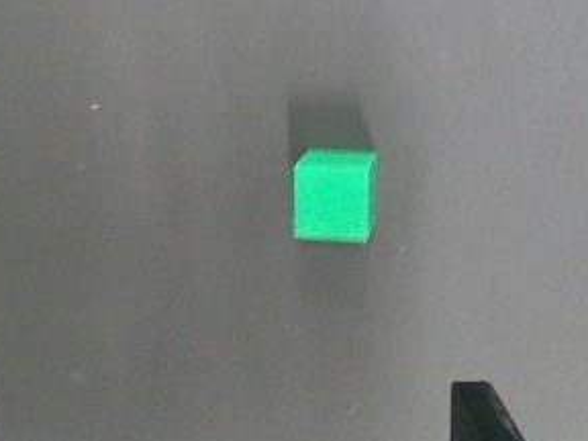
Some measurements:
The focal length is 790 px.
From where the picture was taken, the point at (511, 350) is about 16.4 inches away.
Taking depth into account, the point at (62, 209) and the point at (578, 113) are 11.0 inches apart.
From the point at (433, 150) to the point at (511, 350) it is 4.4 inches.
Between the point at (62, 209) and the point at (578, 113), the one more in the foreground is the point at (578, 113).
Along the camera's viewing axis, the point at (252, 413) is 18.0 inches out.
